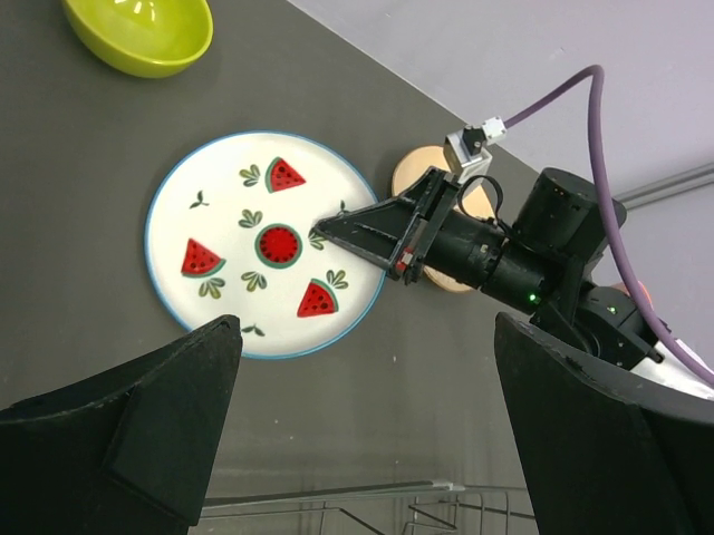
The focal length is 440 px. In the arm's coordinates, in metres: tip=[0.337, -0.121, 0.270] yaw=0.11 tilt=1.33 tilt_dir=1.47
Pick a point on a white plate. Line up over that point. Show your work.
White plate: pixel (216, 203)
Where the gripper would land: (160, 388)
Error right in the picture ≈ 0.018 m
Error up in the picture ≈ 0.163 m
Picture right, in the arm's axes = (cos(yaw), sin(yaw)) = (cos(0.11), sin(0.11)) = (0.994, 0.110)
Picture up, in the arm's axes = (-sin(yaw), cos(yaw)) = (-0.110, 0.994)
Move = error right × picture right + error up × picture up = 0.018 × (0.994, 0.110) + 0.163 × (-0.110, 0.994) = (0.000, 0.164) m
New position = tip + move = (0.337, -0.121) + (0.000, 0.164) = (0.337, 0.043) m
Distance to move = √(0.000² + 0.164²) = 0.164 m
Lined up before the move (within 0.02 m)? 0.164 ≥ 0.02, so no
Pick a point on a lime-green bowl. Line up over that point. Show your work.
Lime-green bowl: pixel (145, 38)
Where the gripper would land: (160, 388)
Error right in the picture ≈ -0.070 m
Error up in the picture ≈ 0.292 m
Picture right, in the arm's axes = (cos(yaw), sin(yaw)) = (cos(0.11), sin(0.11)) = (0.994, 0.110)
Picture up, in the arm's axes = (-sin(yaw), cos(yaw)) = (-0.110, 0.994)
Move = error right × picture right + error up × picture up = -0.070 × (0.994, 0.110) + 0.292 × (-0.110, 0.994) = (-0.102, 0.283) m
New position = tip + move = (0.337, -0.121) + (-0.102, 0.283) = (0.235, 0.162) m
Distance to move = √((-0.102)² + 0.283²) = 0.301 m
Lined up before the move (within 0.02 m)? 0.301 ≥ 0.02, so no
